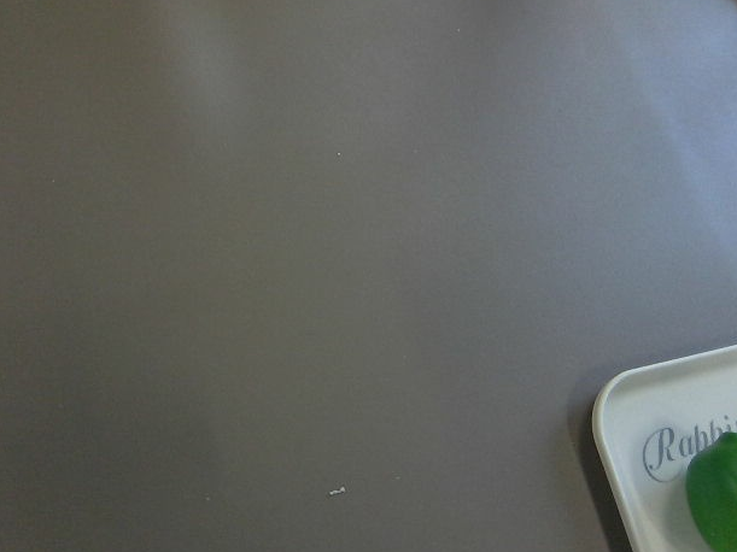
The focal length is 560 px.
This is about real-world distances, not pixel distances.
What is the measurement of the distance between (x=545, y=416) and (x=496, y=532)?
0.068 m

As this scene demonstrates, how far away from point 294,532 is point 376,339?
0.105m

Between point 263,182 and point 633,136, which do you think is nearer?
point 263,182

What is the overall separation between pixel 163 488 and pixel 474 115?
29.3cm

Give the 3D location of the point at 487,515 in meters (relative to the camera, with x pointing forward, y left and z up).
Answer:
(0.286, -0.061, -0.122)

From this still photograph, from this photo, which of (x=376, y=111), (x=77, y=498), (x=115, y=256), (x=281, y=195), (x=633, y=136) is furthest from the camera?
(x=633, y=136)

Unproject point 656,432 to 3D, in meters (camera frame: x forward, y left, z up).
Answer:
(0.320, -0.165, -0.089)

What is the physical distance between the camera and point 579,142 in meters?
0.390

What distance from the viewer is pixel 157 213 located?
1.012 ft

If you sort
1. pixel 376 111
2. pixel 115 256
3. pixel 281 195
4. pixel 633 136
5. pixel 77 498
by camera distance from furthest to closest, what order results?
pixel 633 136 > pixel 376 111 > pixel 281 195 > pixel 115 256 > pixel 77 498

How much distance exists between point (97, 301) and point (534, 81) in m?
0.321

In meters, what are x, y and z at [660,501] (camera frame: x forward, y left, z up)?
(0.306, -0.159, -0.124)

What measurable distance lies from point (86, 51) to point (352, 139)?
0.168 metres

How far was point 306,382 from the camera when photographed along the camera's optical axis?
0.957ft

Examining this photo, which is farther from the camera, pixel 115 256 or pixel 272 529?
pixel 115 256

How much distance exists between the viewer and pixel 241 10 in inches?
14.64

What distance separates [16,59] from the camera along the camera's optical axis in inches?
12.80

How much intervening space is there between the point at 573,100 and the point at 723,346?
0.633ft

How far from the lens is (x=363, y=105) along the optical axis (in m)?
0.364

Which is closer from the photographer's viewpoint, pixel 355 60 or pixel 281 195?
pixel 281 195

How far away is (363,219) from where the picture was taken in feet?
1.095

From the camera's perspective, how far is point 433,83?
38.3 centimetres

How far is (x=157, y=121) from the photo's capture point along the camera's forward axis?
32.9 cm
